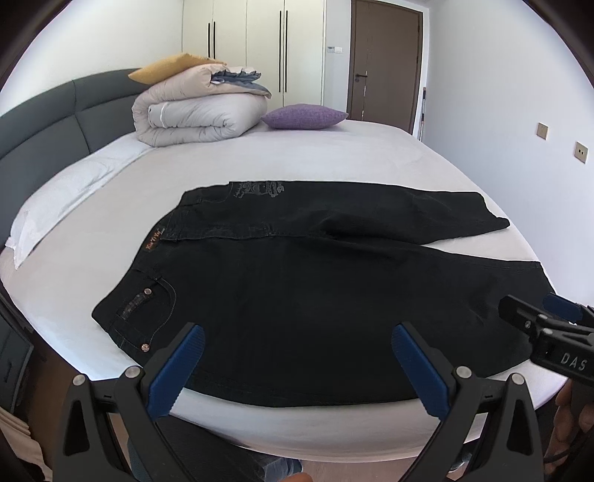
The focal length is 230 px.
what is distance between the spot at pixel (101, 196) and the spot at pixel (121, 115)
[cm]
113.0 cm

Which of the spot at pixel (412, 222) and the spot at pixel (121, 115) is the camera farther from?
the spot at pixel (121, 115)

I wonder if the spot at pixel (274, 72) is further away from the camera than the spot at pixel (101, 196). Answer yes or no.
yes

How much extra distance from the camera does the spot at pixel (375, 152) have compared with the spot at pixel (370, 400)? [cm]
55.9 cm

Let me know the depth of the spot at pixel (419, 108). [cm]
212.3 cm

